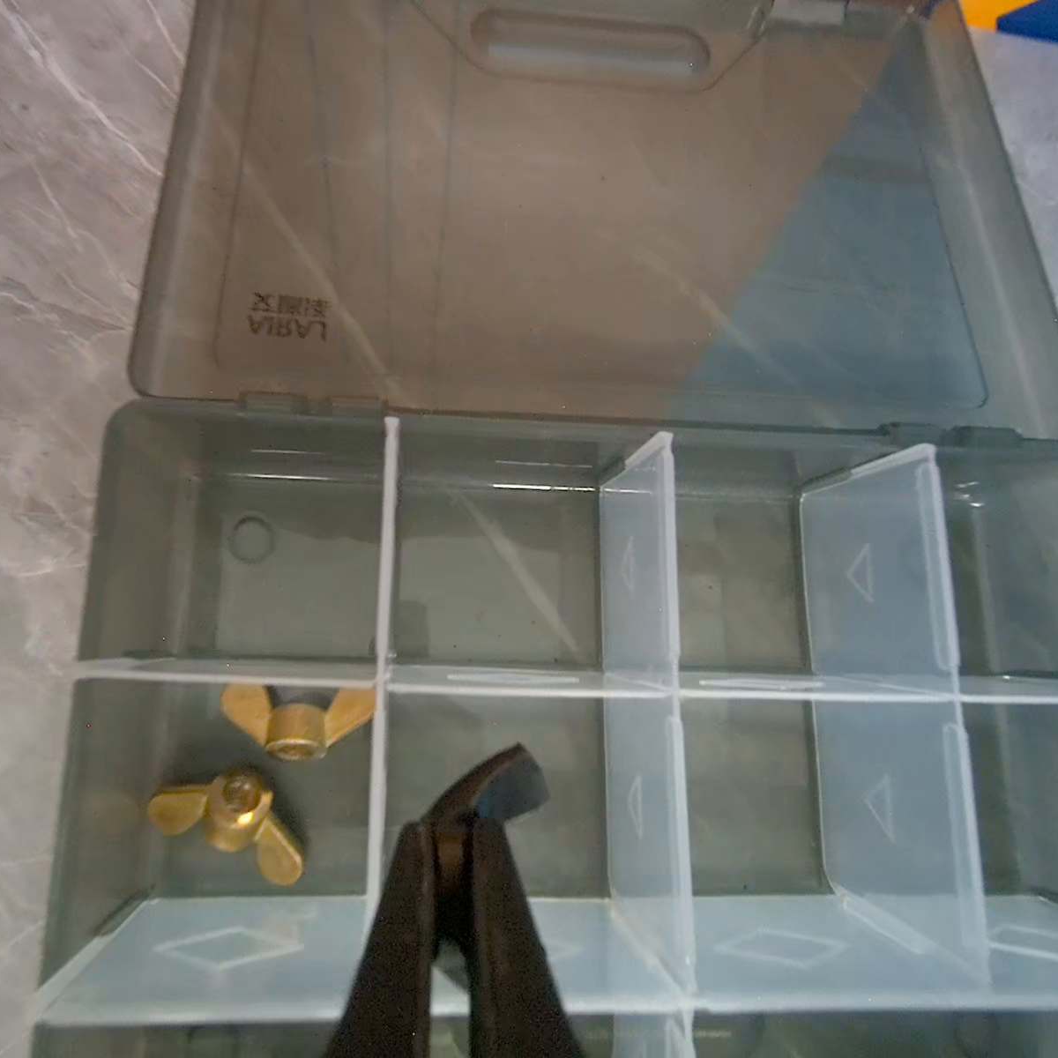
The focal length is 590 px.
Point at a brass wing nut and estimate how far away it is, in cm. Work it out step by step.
Location: (235, 802)
Endpoints: (175, 786), (298, 843)
Apparent span = sqrt((298 - 175)^2 + (843 - 786)^2) = 136 px
True span: about 3.9 cm
Depth = focal length * true span / apparent span = 590 * 3.9 / 136 = 16.9 cm
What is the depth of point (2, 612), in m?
0.193
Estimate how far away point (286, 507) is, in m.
0.202
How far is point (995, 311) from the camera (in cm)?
23.7
